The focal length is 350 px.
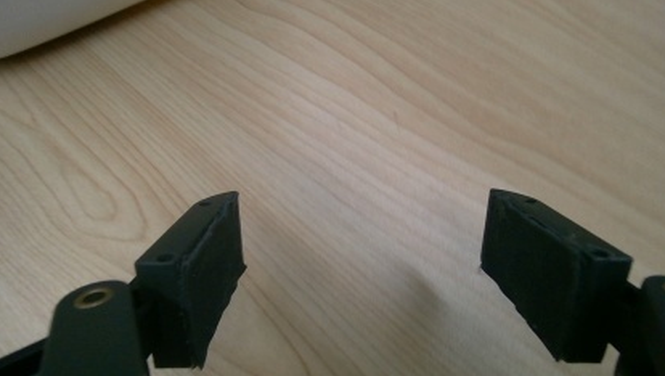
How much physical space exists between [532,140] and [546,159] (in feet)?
0.034

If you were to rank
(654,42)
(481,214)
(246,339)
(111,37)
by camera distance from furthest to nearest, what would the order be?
1. (654,42)
2. (111,37)
3. (481,214)
4. (246,339)

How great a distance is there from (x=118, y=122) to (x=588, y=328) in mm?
163

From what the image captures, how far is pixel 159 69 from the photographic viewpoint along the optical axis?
154 mm

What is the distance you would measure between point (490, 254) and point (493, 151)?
6.9cm

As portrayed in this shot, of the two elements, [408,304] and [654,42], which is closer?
[408,304]

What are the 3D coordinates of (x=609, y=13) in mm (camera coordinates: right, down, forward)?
(157, -99, 195)

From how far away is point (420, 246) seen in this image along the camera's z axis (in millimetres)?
127

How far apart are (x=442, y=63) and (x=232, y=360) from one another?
15.4 centimetres

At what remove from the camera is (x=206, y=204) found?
0.085m

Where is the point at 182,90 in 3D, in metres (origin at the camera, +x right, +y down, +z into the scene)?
(-0.064, -0.042, 0.149)

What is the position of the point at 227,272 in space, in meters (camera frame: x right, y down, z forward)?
(-0.025, 0.020, 0.082)

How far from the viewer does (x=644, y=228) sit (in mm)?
137

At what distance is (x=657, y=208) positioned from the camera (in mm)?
141

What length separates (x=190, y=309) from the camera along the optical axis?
0.064m

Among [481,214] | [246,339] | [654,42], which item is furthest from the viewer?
[654,42]

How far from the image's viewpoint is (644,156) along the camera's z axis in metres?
0.153

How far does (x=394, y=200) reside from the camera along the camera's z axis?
0.441 ft

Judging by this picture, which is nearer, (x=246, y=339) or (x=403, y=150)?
(x=246, y=339)

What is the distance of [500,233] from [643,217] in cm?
9.7

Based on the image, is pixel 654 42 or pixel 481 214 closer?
pixel 481 214

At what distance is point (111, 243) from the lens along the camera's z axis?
0.119 meters

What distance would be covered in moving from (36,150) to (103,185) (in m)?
0.031
